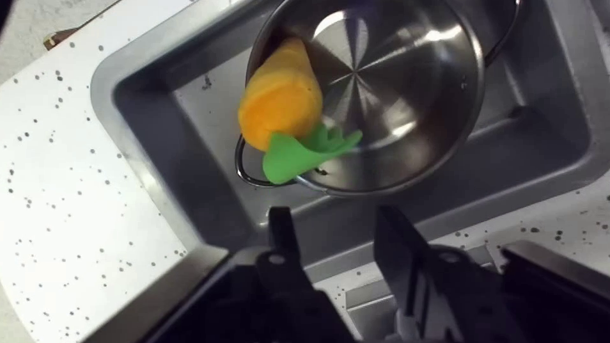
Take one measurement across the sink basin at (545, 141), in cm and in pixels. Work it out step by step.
Physical size ≈ 24.5 cm
Edge pixels: (137, 173), (588, 12)
Size in the image = √((588 − 137)² + (173 − 12)²) = 479 px
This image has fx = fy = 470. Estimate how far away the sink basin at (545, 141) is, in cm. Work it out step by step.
Distance = focal length × physical size ÷ size in the image = 470 × 24.5 ÷ 479 = 24.0 cm
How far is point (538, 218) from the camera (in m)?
0.26
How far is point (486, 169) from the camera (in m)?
0.27
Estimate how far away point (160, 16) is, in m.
0.25
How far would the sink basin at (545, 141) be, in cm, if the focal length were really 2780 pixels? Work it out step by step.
Distance = focal length × physical size ÷ size in the image = 2780 × 24.5 ÷ 479 = 142.2 cm
